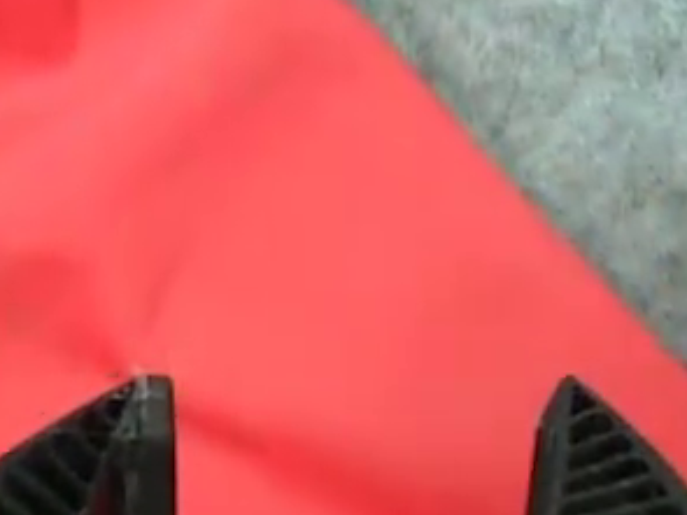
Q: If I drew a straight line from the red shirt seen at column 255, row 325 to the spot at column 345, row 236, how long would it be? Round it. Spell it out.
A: one inch
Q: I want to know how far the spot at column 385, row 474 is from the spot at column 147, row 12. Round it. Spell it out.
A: four inches
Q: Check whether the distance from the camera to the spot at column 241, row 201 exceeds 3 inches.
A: yes
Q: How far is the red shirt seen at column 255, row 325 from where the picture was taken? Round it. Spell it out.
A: eight inches
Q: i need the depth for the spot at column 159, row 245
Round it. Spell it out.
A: seven inches
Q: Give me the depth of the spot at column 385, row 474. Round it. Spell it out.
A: eight inches
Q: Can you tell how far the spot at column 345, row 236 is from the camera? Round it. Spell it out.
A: eight inches
